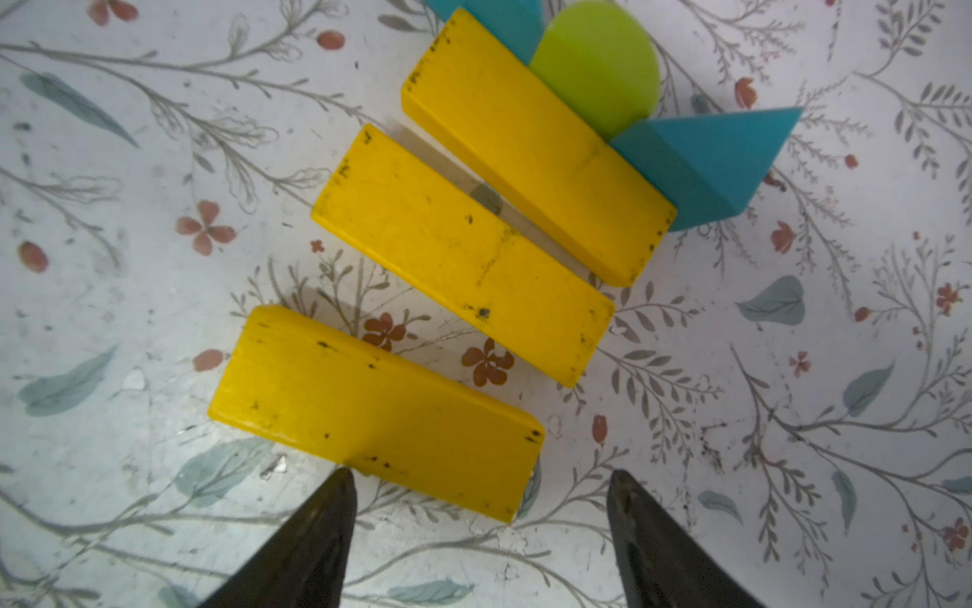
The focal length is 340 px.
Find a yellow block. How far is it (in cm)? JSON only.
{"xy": [463, 253], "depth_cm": 9.9}
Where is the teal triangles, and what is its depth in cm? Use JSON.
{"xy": [705, 162], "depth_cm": 9.8}
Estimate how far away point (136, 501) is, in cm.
9.8
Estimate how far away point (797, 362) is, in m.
0.142
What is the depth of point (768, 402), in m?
0.140
